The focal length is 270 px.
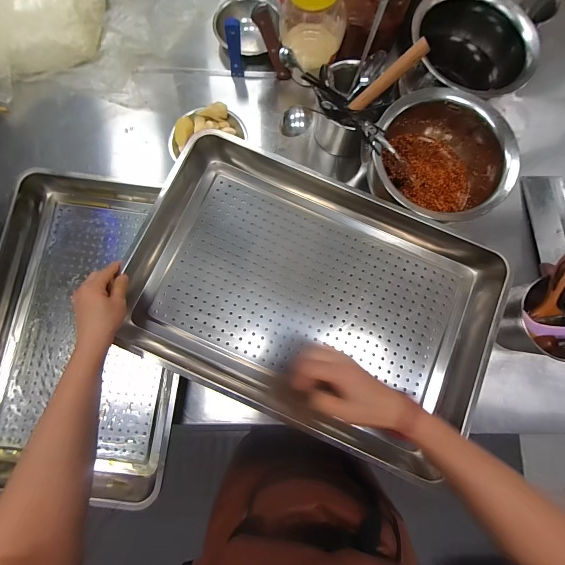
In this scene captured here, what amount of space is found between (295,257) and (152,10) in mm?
692

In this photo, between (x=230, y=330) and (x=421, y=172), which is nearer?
(x=230, y=330)

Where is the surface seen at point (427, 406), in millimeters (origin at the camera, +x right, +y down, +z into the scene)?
(240, 205, 456)

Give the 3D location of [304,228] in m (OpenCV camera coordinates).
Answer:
(0.040, -0.100, 0.506)

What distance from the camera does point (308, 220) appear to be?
50.6 cm

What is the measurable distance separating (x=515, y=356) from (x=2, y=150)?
48.29 inches

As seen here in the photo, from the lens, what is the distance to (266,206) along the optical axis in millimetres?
512

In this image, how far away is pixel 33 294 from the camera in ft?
1.870

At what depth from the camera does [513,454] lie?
1.312 m

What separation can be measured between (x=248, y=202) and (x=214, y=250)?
0.359 feet

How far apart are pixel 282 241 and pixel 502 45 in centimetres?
60.1

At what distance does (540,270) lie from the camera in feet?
1.987

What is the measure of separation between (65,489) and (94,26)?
90.7 cm

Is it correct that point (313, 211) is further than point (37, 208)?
No

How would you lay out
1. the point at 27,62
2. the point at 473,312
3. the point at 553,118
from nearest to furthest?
1. the point at 473,312
2. the point at 27,62
3. the point at 553,118

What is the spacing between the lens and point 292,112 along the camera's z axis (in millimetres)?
495

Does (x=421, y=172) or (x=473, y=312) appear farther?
(x=421, y=172)

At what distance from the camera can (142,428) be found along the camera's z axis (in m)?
0.531

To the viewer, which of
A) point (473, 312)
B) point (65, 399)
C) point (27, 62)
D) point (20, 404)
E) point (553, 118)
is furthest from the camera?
point (553, 118)

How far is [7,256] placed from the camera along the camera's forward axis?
542 millimetres

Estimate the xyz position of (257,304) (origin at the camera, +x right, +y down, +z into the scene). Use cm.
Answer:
(-4.5, 3.8, 48.7)

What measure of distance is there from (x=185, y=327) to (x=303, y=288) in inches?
8.56

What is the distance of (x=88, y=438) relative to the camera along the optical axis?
0.342 m
